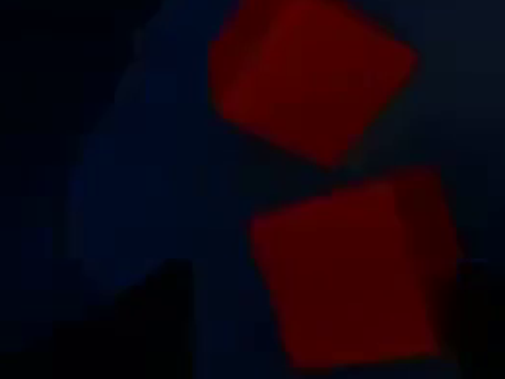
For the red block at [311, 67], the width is 3.3 centimeters.
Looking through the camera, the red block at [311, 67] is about 10.7 centimeters away.
